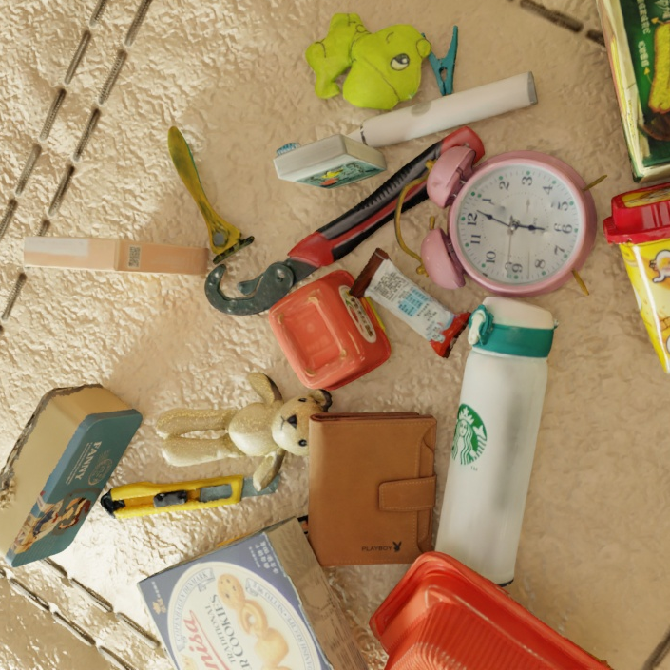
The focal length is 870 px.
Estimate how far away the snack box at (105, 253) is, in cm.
73.2
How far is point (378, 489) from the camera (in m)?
0.713
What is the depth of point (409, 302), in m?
0.700
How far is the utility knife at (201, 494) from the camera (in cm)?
80.9
